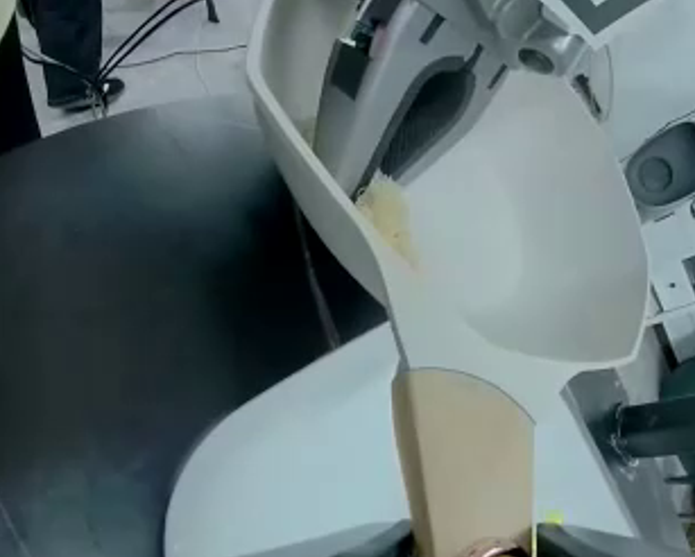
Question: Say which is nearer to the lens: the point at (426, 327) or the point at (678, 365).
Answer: the point at (426, 327)

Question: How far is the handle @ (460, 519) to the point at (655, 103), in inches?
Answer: approximately 111.6 inches

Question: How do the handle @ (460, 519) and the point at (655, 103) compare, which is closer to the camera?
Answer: the handle @ (460, 519)

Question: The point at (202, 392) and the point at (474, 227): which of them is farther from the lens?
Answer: the point at (474, 227)

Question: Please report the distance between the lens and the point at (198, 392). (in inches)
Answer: approximately 6.4 inches

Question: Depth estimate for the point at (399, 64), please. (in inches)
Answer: approximately 5.2 inches

